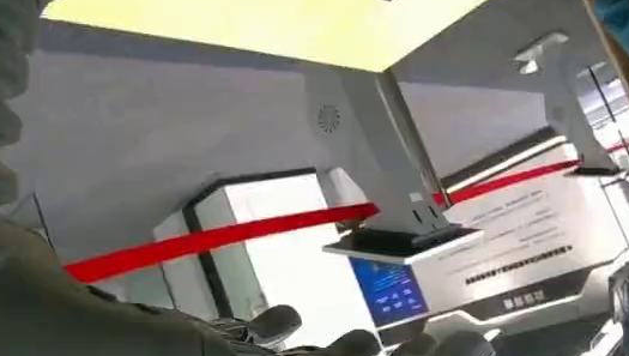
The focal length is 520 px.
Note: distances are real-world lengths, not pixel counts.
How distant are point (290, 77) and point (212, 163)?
3.275 ft

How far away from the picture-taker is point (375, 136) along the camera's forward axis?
5.502 ft

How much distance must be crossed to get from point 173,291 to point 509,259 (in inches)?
167.67

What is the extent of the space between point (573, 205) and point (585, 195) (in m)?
0.182

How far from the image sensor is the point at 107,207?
11.047ft

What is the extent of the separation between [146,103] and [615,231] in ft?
18.590

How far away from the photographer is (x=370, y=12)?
24.50 inches

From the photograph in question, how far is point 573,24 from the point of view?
329.4 cm

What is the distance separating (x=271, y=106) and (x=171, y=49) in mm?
898

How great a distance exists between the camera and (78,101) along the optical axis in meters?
2.110

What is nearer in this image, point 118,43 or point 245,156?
point 118,43

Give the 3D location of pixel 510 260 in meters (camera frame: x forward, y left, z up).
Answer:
(6.402, -2.532, -1.062)

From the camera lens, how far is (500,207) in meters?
6.543

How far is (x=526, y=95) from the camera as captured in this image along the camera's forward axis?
455.6 cm

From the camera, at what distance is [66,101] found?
2085 mm

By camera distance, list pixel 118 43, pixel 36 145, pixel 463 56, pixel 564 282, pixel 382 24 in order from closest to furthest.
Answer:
pixel 382 24
pixel 118 43
pixel 36 145
pixel 463 56
pixel 564 282

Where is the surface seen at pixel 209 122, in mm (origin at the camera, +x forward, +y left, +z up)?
(2749, 532, 279)

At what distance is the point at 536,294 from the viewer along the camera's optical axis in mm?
6127

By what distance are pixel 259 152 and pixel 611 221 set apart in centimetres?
467.4

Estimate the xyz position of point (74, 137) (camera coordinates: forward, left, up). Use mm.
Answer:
(2363, 1029, 172)

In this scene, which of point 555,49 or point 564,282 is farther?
point 564,282

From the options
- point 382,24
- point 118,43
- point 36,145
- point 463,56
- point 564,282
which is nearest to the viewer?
point 382,24
